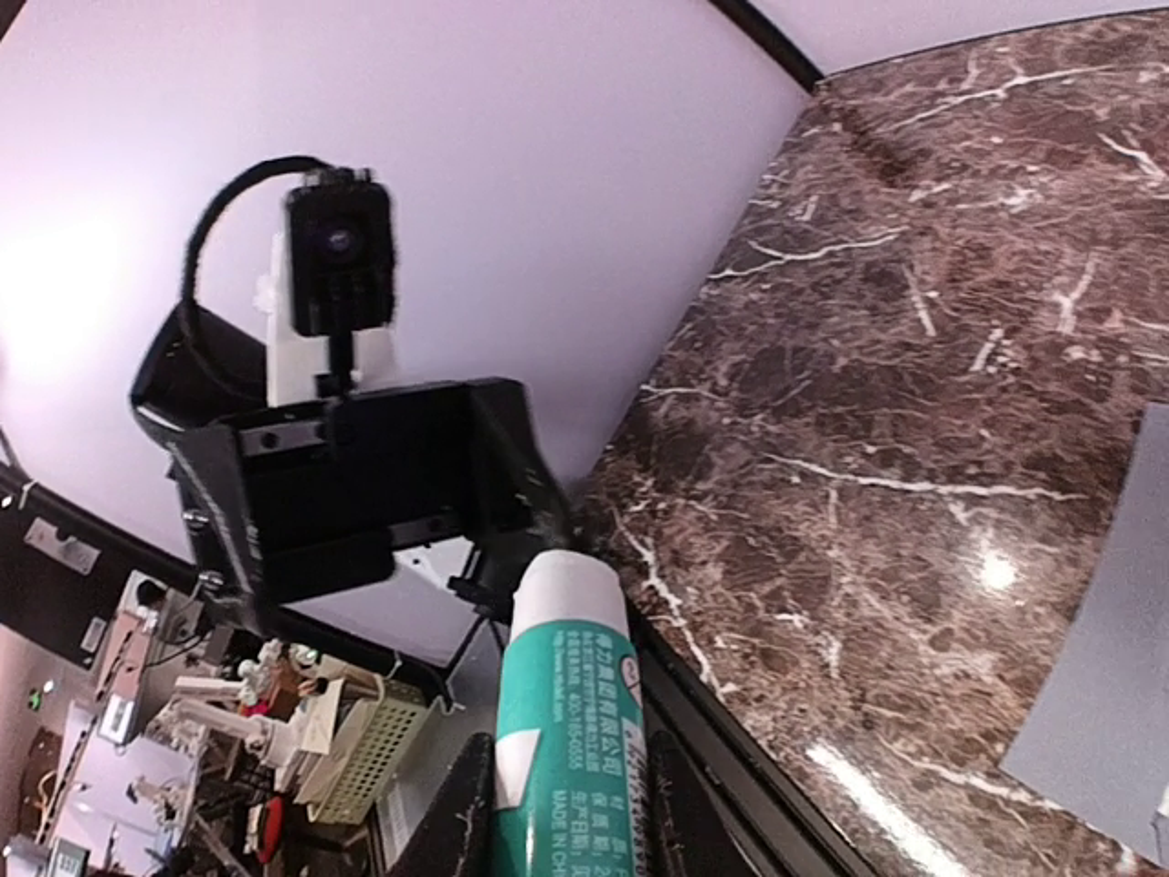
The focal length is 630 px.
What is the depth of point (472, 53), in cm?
63.4
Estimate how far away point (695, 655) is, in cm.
47.7
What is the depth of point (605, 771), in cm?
7.5
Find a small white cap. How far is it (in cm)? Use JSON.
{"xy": [567, 585], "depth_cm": 10.8}
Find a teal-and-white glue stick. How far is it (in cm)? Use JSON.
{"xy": [570, 740], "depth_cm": 7.8}
